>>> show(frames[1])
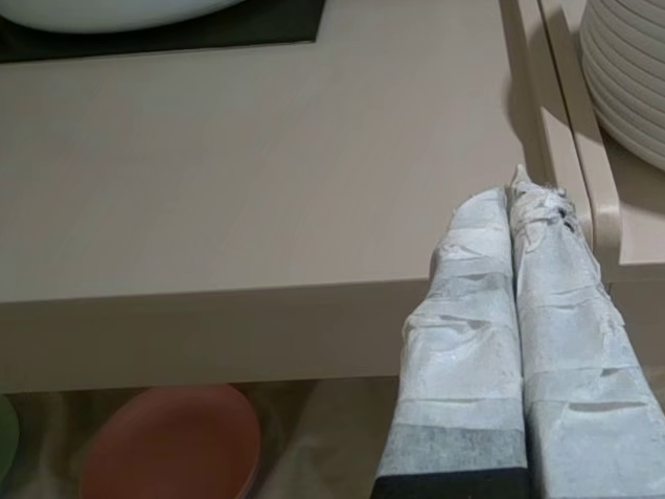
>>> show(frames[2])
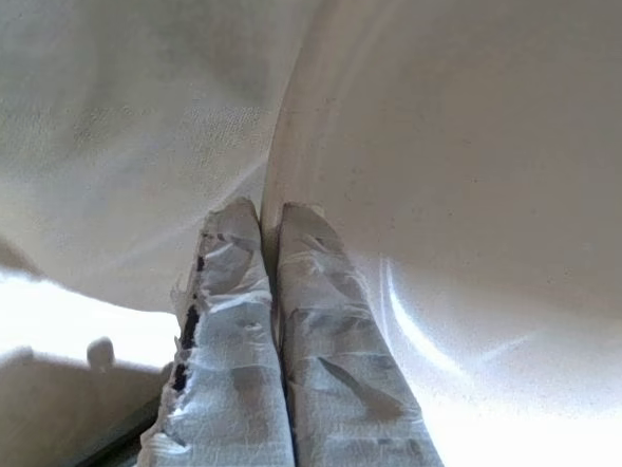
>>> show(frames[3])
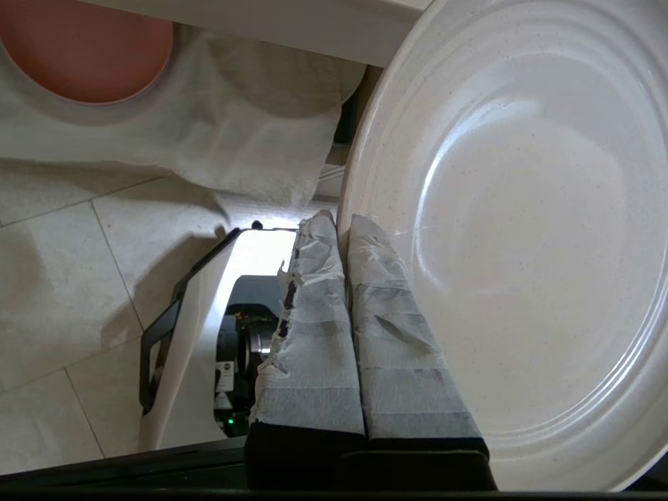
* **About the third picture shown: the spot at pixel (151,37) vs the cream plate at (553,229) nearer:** The cream plate at (553,229)
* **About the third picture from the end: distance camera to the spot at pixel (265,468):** 75 centimetres
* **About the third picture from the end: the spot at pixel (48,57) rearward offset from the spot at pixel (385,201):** 19 centimetres
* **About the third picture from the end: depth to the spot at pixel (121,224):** 42 centimetres
